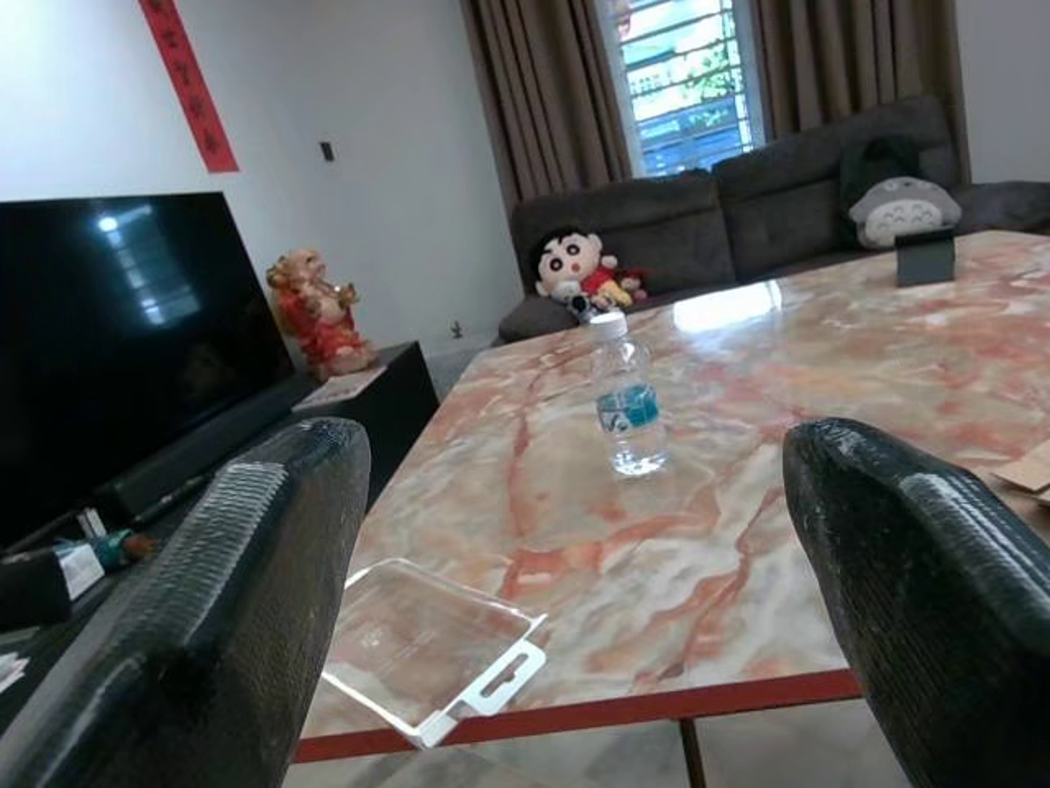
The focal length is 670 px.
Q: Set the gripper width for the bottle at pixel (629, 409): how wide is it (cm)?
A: 4.8
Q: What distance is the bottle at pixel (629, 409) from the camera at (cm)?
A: 55.8
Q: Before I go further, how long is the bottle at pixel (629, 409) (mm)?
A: 143
